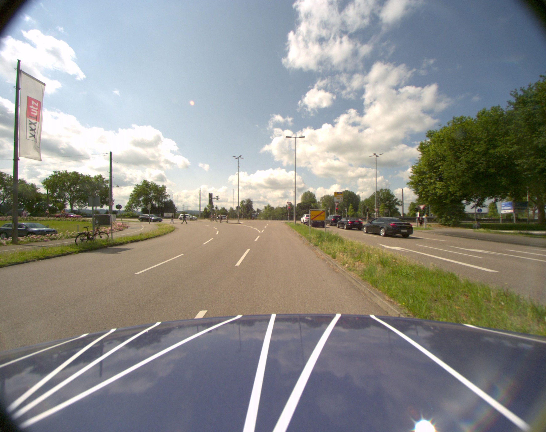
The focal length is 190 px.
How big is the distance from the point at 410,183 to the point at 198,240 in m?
37.3

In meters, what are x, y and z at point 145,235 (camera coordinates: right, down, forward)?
(-10.74, 1.48, 15.96)

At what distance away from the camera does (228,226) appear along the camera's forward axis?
94.4 feet

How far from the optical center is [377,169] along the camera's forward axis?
39.2 m

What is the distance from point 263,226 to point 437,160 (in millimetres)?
27905

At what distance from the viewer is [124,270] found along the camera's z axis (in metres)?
6.54

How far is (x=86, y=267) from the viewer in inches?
281

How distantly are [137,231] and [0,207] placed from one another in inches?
3917

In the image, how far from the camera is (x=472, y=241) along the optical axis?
13.2 meters

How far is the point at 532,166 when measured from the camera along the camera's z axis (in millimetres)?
11242

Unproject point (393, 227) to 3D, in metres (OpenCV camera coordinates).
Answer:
(8.07, 0.66, 12.96)

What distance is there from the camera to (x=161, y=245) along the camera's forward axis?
1206cm

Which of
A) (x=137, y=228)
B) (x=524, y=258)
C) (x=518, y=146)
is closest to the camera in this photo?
(x=524, y=258)

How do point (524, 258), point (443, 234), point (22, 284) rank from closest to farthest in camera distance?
point (22, 284)
point (524, 258)
point (443, 234)

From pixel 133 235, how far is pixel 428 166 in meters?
39.5

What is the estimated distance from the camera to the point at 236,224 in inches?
1276

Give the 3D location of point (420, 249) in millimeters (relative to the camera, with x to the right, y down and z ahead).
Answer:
(6998, 1475, 9127)

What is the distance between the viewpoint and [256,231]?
2068 cm

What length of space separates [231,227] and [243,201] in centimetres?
5414

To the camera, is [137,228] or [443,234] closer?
[443,234]

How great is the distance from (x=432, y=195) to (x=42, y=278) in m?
41.4

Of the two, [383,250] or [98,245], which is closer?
[383,250]

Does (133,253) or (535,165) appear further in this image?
(535,165)
